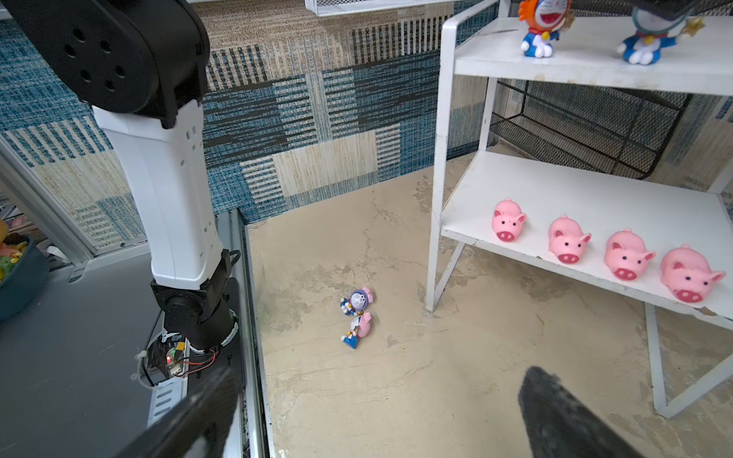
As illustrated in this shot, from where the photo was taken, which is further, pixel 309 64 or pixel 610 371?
pixel 309 64

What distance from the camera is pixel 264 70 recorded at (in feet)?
1.88

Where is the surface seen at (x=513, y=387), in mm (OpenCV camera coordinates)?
(186, 186, 365)

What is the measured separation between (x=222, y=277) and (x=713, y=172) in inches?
30.08

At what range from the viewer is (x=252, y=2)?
20.04 inches

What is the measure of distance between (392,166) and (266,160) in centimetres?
32.9

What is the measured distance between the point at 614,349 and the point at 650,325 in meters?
0.07

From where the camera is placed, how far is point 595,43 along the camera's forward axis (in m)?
0.23

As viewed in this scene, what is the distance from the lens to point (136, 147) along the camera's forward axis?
0.774 ft

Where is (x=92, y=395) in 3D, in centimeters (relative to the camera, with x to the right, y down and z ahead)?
(-37.0, 21.1, 42.2)

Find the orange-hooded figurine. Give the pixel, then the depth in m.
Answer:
(545, 13), 0.197 m

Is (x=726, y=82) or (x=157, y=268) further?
(x=157, y=268)

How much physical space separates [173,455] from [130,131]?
234 millimetres

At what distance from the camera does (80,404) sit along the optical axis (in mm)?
414

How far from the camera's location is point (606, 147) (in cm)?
56.2

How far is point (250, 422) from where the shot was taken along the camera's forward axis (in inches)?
14.88

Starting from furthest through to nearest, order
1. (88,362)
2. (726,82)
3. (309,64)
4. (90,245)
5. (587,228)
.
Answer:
(90,245) → (309,64) → (88,362) → (587,228) → (726,82)

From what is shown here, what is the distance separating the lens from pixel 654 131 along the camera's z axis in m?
0.49
